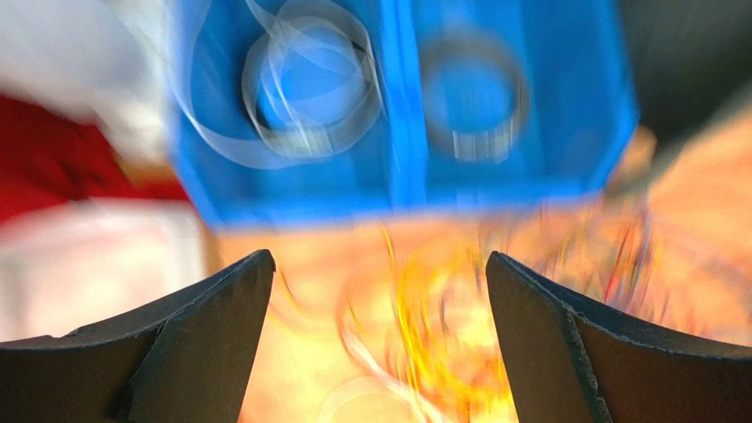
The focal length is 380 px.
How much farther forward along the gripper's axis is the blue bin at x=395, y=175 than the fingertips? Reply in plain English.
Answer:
Close to 10.8 cm.
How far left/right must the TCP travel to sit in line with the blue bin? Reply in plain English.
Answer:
1.0 cm right, approximately.
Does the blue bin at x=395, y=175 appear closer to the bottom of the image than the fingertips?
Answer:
No.
